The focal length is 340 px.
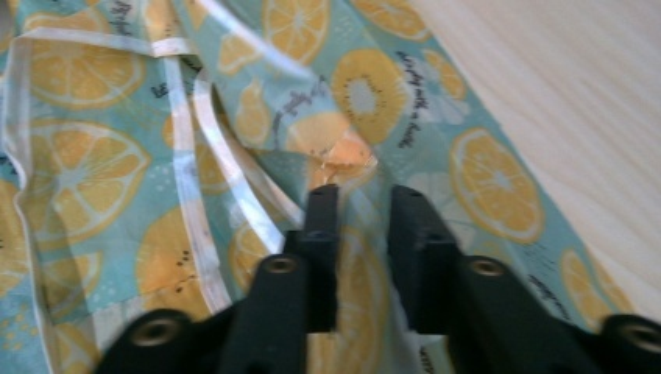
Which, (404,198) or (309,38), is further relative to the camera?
(309,38)

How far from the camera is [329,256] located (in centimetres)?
7.3

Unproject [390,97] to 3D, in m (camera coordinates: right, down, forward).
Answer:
(0.028, -0.041, 0.157)

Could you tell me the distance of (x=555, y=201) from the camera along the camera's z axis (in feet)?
0.59

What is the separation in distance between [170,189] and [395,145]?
0.316 ft

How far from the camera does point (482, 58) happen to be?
21.3cm

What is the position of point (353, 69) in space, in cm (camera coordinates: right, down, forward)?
(1.1, -5.7, 16.5)

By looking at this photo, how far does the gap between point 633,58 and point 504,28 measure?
0.08 m

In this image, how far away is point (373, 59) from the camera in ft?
0.53

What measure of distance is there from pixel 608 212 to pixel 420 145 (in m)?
0.11

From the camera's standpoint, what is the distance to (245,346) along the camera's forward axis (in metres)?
0.05

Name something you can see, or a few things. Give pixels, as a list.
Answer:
- cloth [343,153]

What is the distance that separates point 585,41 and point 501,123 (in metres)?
0.09

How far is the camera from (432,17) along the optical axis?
0.23 metres

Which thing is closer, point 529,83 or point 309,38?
point 309,38

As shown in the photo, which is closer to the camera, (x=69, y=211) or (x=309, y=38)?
(x=69, y=211)

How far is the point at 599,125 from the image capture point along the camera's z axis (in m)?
0.20

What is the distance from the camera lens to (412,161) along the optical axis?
0.15 m
